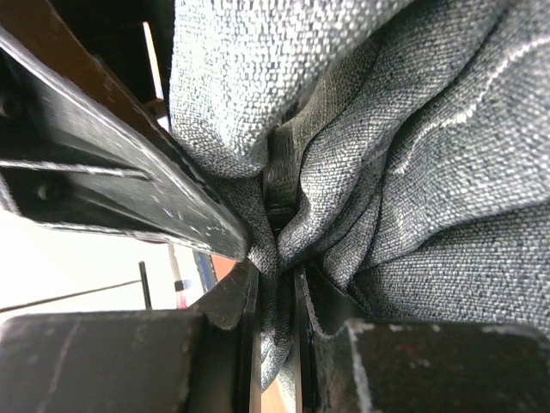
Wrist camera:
Q1. Check whether the distance from the camera to pixel 236,97 exceeds 10cm.
A: Yes B: No
A1. B

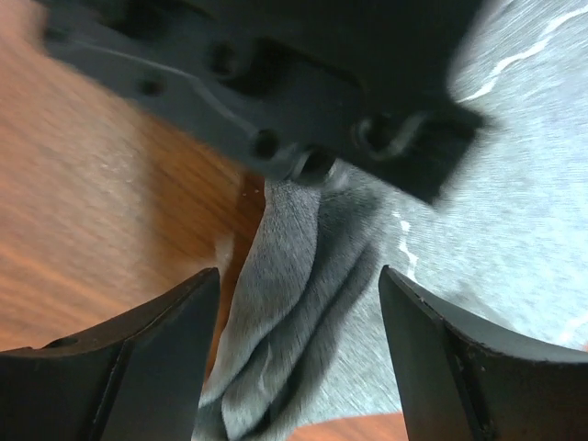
Q2. Check whether the distance from the camera to pixel 530,45 exceeds 30cm.
A: No B: Yes
A2. A

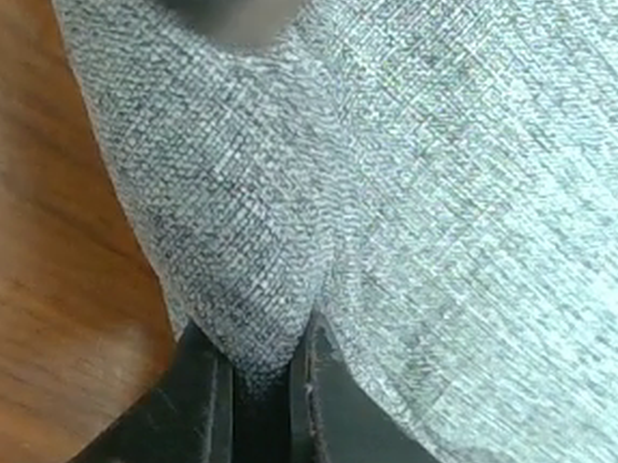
Q3. Check whether the distance from the camera to pixel 82,373 exceeds 20cm.
A: No B: Yes
A3. A

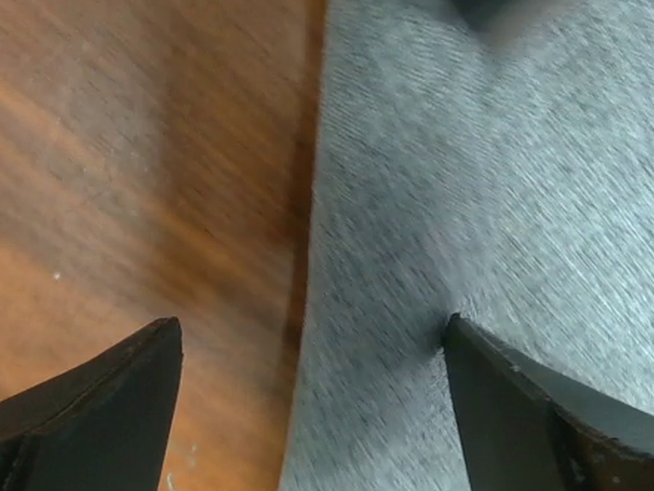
Q4. Check whether the distance from the camera to pixel 259,263 exceeds 40cm.
A: No B: Yes
A4. A

